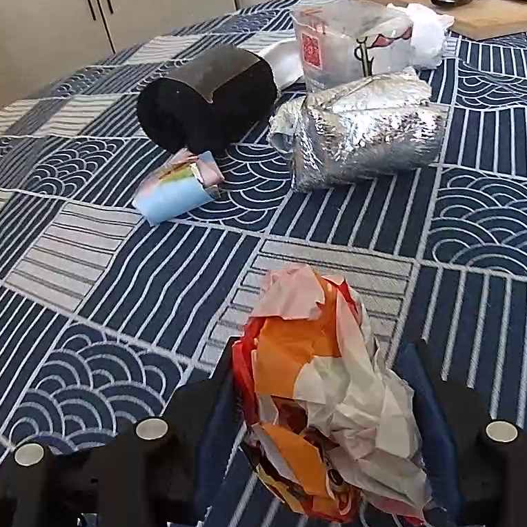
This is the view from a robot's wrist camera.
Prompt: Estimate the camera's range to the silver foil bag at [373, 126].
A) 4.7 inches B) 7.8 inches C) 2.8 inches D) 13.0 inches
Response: B

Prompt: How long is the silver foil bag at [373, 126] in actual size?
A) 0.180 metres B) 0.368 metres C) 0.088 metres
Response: C

